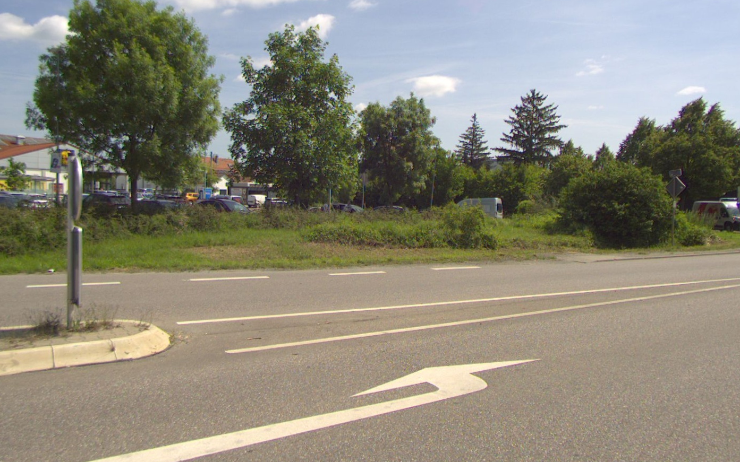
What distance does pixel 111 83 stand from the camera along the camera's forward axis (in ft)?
53.8

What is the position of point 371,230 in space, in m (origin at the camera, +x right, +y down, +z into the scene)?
(0.02, -0.03, 19.84)

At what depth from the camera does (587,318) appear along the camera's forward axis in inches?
296

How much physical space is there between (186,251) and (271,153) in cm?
1142

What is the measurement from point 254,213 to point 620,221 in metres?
19.6

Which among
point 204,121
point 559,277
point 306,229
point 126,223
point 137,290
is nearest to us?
point 137,290

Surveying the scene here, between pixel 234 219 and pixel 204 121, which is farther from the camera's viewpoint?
pixel 234 219

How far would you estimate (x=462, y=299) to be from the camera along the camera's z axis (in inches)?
343

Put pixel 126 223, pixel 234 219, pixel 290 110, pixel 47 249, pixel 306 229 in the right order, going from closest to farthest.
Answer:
pixel 47 249, pixel 126 223, pixel 306 229, pixel 234 219, pixel 290 110

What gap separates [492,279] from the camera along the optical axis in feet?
36.9

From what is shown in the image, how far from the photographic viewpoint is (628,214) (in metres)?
28.6

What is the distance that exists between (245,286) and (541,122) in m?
70.5

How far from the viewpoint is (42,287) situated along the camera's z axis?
331 inches

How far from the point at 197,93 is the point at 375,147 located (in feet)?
58.4

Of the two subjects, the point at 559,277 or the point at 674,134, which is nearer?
the point at 559,277

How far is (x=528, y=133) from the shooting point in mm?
75396

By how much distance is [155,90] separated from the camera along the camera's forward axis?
52.5 ft

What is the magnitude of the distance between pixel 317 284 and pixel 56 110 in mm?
11556

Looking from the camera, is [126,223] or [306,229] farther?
[306,229]

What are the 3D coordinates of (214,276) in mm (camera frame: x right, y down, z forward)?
(-3158, 886, 10424)

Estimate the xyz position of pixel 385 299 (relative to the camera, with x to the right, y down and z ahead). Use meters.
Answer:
(0.23, 1.06, 8.50)

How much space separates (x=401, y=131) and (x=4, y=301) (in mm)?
27752

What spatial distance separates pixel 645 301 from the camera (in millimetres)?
9142
